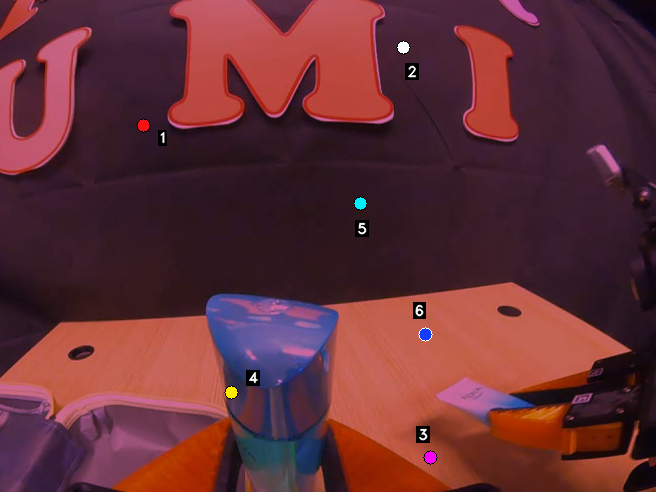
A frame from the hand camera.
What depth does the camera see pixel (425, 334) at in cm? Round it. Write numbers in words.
Fifty-seven centimetres
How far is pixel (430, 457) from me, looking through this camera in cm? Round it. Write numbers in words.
Twenty-eight centimetres
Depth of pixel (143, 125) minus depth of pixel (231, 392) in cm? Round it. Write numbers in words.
Thirty-eight centimetres
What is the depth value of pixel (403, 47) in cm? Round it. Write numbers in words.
Fifty-one centimetres
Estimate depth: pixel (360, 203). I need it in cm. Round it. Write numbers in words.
Sixty-two centimetres
